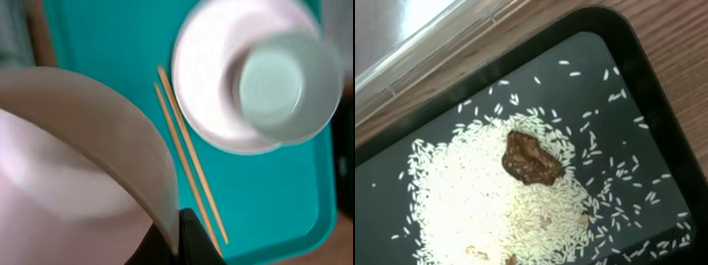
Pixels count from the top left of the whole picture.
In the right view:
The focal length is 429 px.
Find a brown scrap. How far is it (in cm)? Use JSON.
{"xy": [533, 156], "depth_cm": 28.3}
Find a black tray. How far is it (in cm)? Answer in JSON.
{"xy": [676, 245], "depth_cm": 30.1}
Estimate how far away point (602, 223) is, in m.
0.305
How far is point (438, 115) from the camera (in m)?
0.304
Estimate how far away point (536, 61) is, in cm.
28.3
